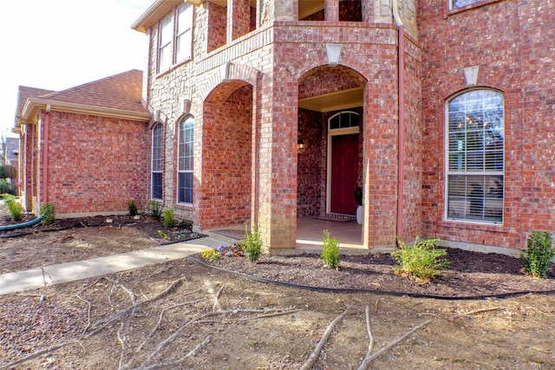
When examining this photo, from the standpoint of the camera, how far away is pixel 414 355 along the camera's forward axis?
2609 millimetres

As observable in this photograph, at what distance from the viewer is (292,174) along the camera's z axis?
5.56m

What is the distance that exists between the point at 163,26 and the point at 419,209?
378 inches

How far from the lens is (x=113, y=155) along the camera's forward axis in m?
10.2

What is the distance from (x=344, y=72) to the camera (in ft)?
19.3

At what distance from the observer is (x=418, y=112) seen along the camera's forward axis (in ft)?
20.5

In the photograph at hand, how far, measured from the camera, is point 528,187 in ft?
17.4

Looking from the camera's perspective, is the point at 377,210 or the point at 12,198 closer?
the point at 377,210

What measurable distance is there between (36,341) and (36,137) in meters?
10.2

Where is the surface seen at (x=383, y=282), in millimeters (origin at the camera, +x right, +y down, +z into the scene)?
(1450, 1326, 4301)

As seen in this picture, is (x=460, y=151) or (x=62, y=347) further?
(x=460, y=151)

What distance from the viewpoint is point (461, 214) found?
20.0ft

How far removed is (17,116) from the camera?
12531 millimetres

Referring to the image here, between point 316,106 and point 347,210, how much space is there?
3206mm

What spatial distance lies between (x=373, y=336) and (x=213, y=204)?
532cm

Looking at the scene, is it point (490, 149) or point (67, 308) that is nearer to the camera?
point (67, 308)

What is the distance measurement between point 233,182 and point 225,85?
7.75 ft

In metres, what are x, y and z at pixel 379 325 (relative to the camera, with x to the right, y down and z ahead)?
(1.01, 1.40, 3.13)

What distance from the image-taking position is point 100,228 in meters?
8.35

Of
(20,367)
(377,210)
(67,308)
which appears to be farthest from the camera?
(377,210)

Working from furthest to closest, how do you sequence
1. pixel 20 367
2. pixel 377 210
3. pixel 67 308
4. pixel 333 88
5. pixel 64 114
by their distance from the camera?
pixel 64 114 → pixel 333 88 → pixel 377 210 → pixel 67 308 → pixel 20 367

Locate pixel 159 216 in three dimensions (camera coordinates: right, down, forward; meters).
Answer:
(-3.53, 0.93, 9.41)

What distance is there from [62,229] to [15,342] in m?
6.07
